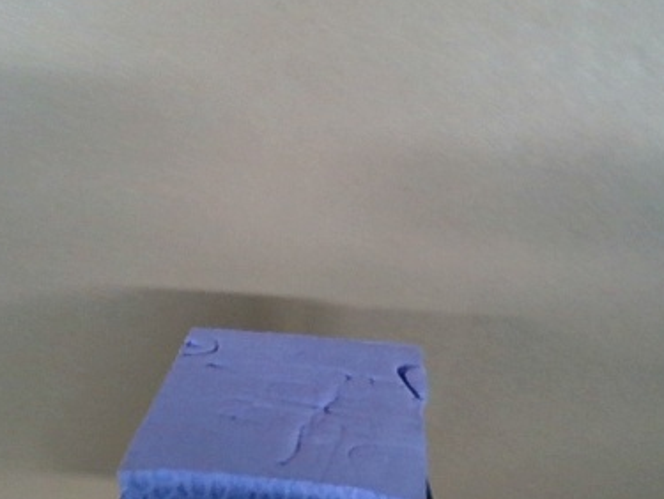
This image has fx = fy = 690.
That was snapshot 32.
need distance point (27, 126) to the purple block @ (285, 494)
6.0 inches
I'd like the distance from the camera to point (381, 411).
5.8 inches
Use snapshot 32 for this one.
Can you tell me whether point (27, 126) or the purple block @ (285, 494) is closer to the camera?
the purple block @ (285, 494)
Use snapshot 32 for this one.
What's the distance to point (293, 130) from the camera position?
8.5 inches
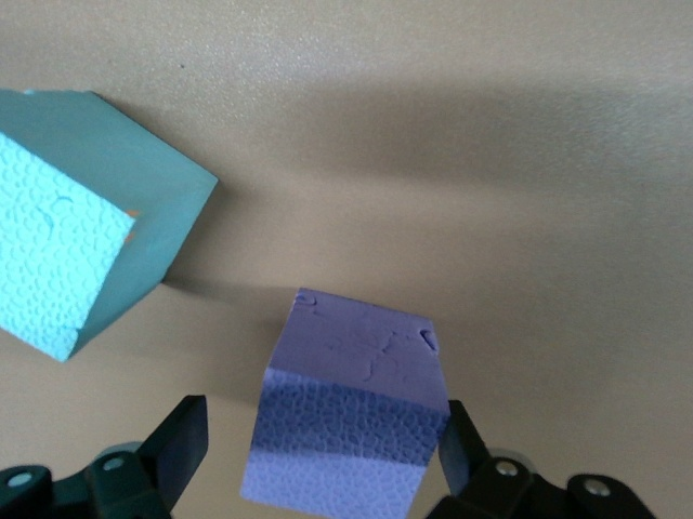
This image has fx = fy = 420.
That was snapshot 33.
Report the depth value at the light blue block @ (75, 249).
4.6 inches
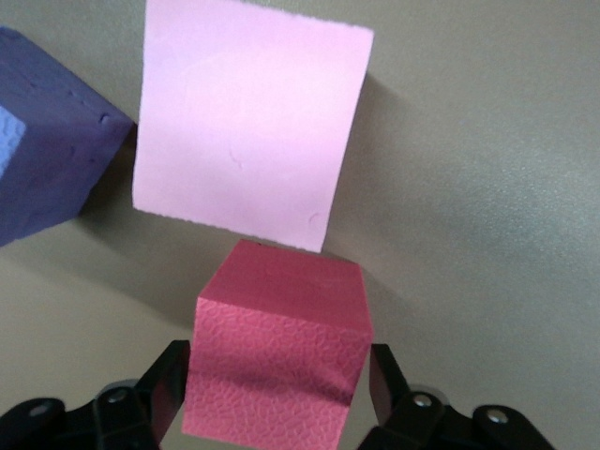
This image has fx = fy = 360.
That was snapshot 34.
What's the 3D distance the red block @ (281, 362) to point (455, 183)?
4.2 inches
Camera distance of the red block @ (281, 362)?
4.9 inches
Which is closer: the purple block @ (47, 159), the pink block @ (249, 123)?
the pink block
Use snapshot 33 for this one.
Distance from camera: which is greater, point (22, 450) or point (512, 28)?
point (22, 450)
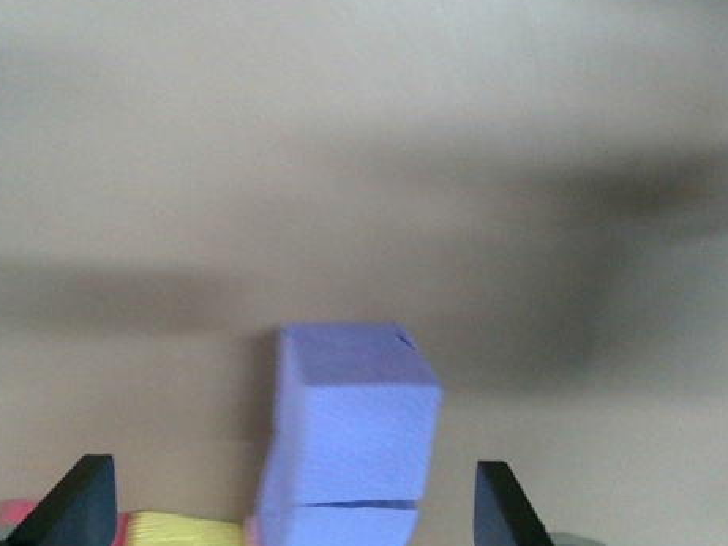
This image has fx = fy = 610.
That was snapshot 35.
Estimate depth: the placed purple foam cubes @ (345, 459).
10.2 inches
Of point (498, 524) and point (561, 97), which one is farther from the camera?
point (561, 97)
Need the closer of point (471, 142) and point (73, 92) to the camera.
point (73, 92)
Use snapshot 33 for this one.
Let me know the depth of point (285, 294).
7.3 inches
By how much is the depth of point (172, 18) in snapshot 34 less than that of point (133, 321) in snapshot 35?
7.4 inches
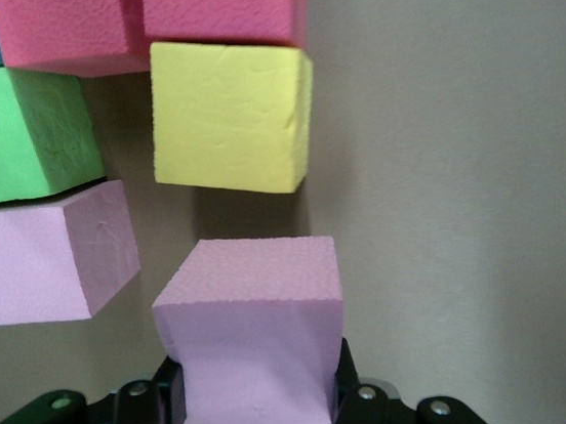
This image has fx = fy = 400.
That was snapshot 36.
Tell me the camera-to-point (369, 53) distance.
8.0 inches
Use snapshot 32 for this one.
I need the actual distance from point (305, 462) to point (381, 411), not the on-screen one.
1.0 inches
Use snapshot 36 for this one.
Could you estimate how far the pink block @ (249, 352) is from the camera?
5.0 inches
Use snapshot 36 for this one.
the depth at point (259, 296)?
4.8 inches
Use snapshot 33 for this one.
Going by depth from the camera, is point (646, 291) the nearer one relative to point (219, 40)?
no
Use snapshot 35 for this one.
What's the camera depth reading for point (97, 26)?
9.3 inches
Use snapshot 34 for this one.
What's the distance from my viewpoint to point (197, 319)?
4.8 inches
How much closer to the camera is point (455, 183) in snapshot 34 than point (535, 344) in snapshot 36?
2.6 inches
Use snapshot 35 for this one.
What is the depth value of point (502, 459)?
14.3 inches
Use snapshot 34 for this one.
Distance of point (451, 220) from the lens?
6.5 inches
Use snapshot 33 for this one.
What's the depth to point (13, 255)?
4.6 inches
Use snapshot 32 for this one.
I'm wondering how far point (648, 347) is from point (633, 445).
1.5 inches
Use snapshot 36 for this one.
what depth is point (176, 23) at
6.2 inches
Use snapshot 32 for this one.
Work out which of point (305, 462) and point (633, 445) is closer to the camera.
point (305, 462)
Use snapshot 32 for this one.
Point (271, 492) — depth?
4.8 inches
